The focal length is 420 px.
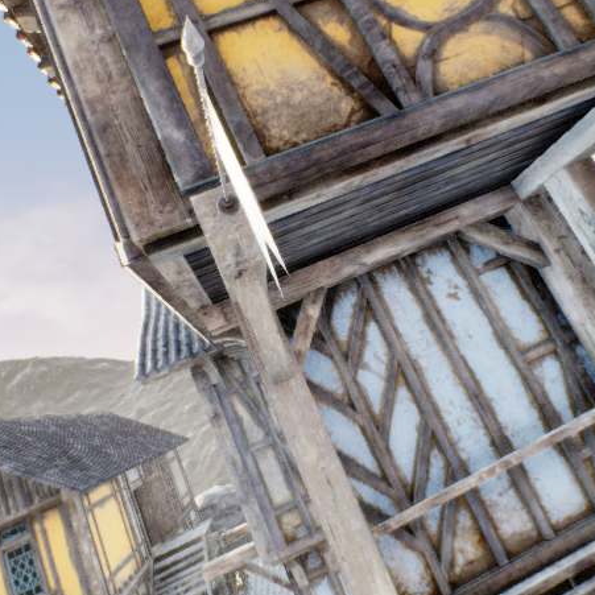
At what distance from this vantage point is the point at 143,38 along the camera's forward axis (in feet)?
7.20

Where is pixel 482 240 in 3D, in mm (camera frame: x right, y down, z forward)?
(1677, -522, 3862)

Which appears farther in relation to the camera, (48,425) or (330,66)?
(48,425)

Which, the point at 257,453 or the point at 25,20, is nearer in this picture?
the point at 25,20

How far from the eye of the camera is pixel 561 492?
366cm

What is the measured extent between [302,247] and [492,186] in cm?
197

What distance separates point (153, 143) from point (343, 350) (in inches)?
95.2

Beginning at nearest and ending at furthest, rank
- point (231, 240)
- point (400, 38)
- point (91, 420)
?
point (231, 240)
point (400, 38)
point (91, 420)

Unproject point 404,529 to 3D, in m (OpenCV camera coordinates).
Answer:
(0.87, 1.89, 3.52)

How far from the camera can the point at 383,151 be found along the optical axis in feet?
7.32

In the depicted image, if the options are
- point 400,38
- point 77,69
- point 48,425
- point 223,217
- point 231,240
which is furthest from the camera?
point 48,425

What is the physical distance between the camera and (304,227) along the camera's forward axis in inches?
108

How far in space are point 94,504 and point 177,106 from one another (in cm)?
1229

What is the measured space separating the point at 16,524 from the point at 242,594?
6.21 meters

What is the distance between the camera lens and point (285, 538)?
595 centimetres

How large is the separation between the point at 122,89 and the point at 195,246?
908mm

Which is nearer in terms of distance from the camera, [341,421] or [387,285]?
[341,421]

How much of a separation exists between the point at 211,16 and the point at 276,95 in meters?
0.60

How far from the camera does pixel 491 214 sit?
150 inches

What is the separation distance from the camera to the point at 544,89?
7.76 ft

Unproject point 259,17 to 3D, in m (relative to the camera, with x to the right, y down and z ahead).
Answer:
(-0.21, -1.56, 2.31)

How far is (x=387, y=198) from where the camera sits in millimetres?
2903

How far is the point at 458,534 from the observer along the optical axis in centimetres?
353
